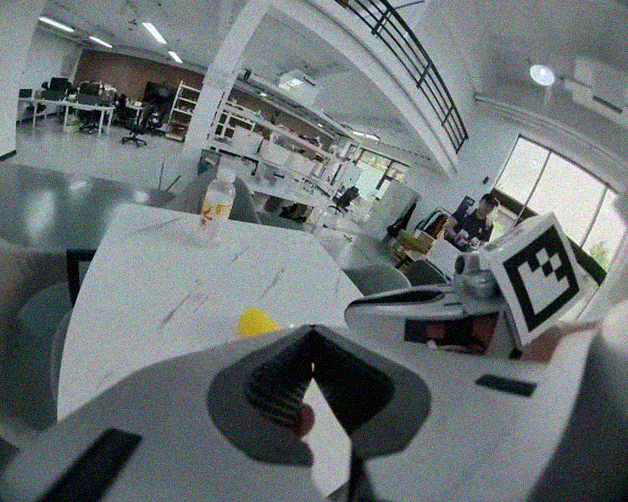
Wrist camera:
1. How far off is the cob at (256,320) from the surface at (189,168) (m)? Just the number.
2.1
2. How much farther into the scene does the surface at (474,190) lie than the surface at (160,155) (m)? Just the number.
0.6
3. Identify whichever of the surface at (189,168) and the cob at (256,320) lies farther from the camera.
surface at (189,168)
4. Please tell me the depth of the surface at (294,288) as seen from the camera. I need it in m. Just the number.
0.5
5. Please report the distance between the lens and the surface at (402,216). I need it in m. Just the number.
4.7
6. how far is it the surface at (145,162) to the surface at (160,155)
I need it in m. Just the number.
0.8
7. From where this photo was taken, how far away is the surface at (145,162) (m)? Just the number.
2.5
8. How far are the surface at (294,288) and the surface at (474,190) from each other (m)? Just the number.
5.4
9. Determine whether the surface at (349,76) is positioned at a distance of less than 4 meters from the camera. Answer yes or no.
Yes
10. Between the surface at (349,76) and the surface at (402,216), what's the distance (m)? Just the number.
3.6
